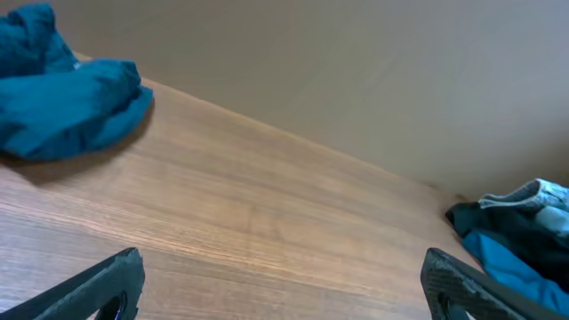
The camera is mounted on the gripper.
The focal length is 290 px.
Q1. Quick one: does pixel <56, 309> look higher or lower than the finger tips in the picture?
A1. lower

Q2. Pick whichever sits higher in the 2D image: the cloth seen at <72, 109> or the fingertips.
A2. the cloth seen at <72, 109>

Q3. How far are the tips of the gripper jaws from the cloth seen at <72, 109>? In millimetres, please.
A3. 305 millimetres

